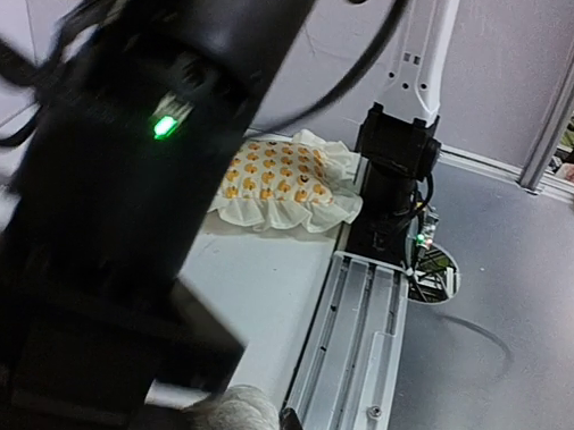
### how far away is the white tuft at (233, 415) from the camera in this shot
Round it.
8 cm.

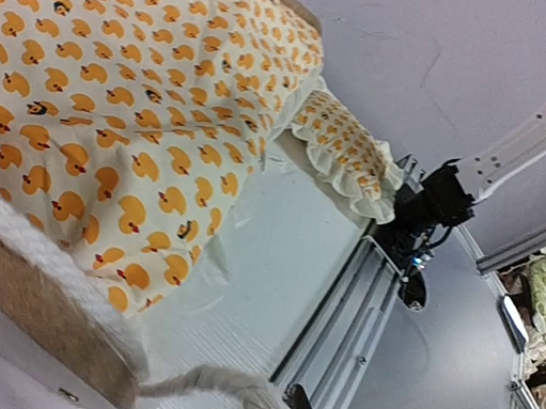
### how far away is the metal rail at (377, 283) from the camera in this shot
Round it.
49 cm.

